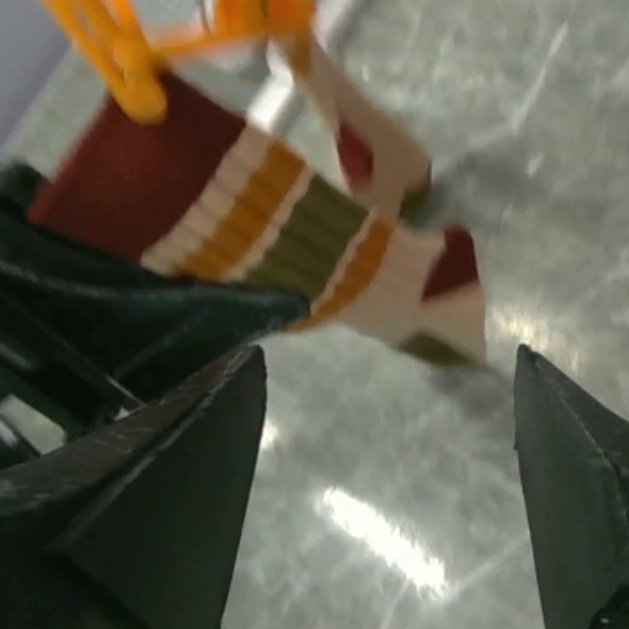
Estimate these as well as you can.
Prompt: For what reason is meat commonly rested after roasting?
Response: Resting allows the meat to retain more of its juices when it is carved.

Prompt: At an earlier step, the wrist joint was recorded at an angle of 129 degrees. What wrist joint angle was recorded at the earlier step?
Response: 129 degrees

Prompt: Give me the side offset to the spot at (x=123, y=32), measured from the fingertips. Report lengths in centimetres.
Response: left by 8.3

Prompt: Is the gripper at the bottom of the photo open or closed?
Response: The gripper is open.

Prompt: Do you know how far the fingertips are from the sock at (x=295, y=219), in centimetres? Just the number.
Response: 13.4

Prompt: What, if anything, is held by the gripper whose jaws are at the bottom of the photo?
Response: Nothing is held.

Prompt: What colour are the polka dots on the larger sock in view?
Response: It has stripes, not polka dots.

